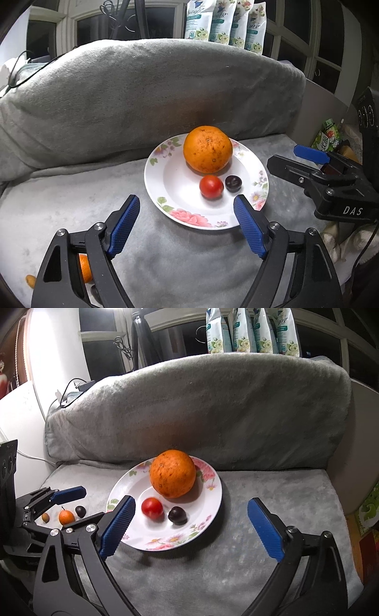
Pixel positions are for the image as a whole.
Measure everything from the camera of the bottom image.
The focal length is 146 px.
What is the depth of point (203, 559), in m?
0.14
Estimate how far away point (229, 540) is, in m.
0.16
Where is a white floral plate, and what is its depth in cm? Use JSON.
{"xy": [133, 483], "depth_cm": 24.5}
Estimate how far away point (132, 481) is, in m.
0.25
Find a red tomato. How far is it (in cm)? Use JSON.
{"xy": [152, 508], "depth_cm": 18.6}
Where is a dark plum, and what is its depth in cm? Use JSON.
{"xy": [177, 515], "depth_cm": 17.9}
